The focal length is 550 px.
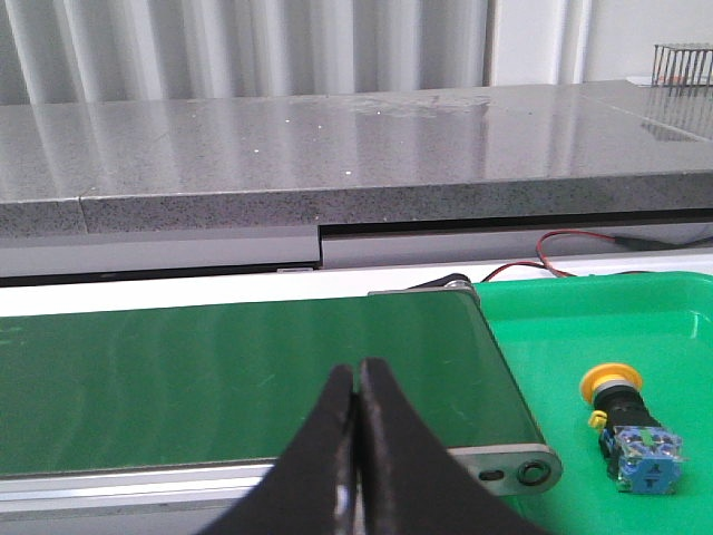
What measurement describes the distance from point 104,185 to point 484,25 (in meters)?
0.792

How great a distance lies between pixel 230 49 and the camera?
3.342ft

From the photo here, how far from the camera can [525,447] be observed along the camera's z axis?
0.255 meters

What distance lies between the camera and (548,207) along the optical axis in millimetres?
549

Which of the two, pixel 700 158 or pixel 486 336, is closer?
pixel 486 336

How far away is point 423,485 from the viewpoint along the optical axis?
70mm

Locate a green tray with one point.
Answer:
(624,323)

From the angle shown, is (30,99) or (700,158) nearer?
(700,158)

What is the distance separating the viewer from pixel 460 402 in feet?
0.944

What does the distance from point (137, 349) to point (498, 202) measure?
360 millimetres

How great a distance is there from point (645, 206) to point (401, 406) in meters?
0.547

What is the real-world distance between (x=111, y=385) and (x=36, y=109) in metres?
0.851

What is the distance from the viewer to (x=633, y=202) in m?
0.551

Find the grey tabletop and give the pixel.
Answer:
(335,156)

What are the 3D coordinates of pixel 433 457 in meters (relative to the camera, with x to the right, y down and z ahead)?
(0.011, 0.028, 0.077)

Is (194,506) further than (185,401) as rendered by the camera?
No

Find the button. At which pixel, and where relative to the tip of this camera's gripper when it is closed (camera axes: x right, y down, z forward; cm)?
(626, 428), offset (15.2, 6.6, 19.6)

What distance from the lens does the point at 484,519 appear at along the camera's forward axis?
62mm

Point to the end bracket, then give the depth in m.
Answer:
[518, 472], 0.256 m

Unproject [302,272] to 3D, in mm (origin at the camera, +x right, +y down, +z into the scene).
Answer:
(-53, 19, 576)

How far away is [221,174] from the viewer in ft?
1.915
